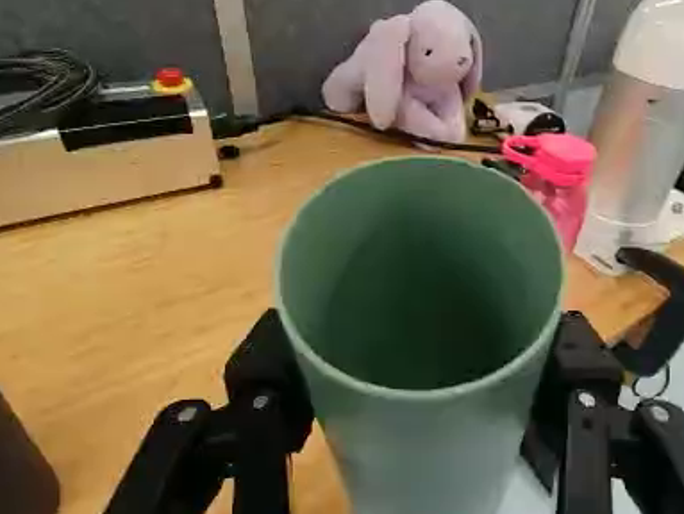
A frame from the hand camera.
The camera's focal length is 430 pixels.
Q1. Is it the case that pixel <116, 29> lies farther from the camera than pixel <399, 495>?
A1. yes

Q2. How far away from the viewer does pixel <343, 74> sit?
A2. 70.7 cm

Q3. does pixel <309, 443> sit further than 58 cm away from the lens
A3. no

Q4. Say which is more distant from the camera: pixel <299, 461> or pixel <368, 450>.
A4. pixel <299, 461>

